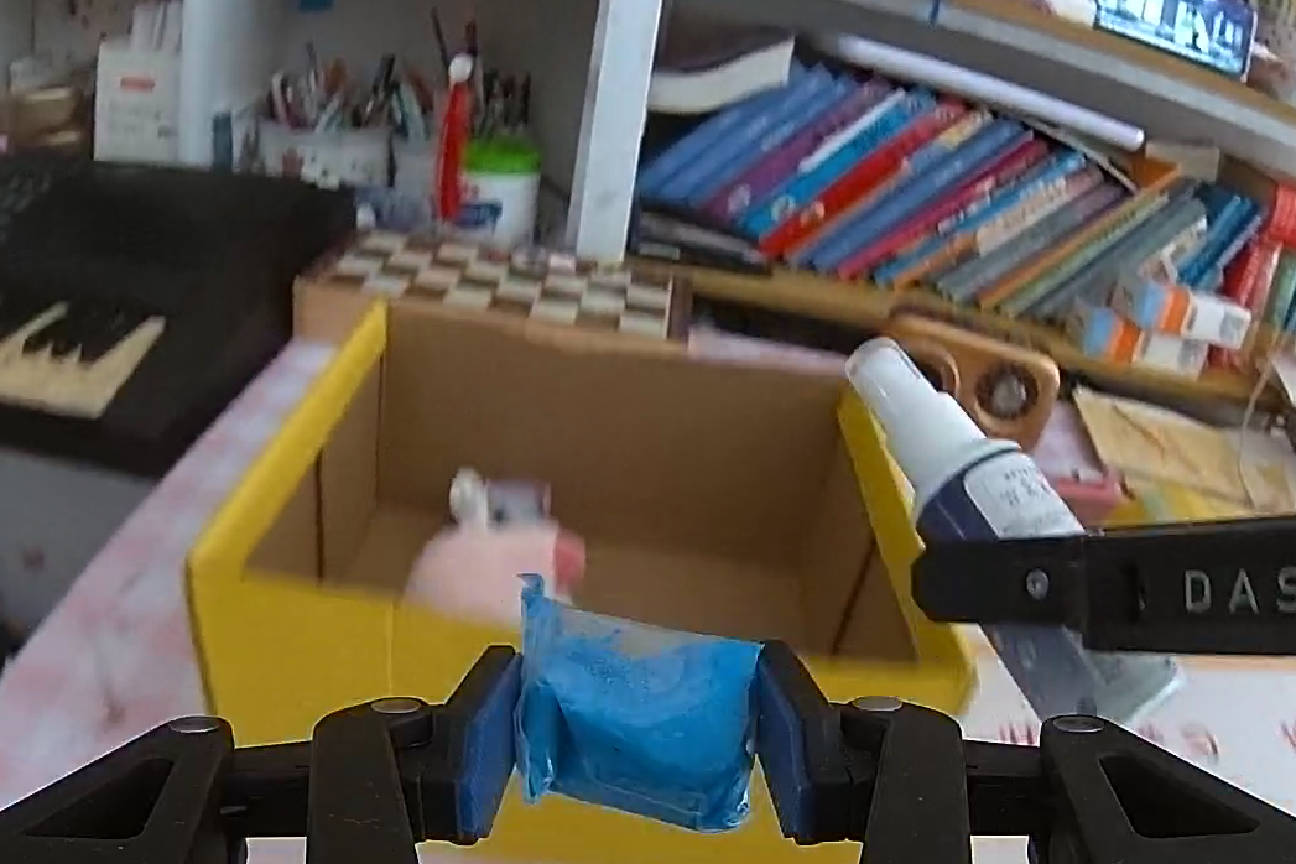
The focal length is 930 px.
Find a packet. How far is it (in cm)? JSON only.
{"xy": [636, 730], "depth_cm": 12.2}
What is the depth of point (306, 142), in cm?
82.8
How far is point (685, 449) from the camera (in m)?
0.452
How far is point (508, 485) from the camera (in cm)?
44.8
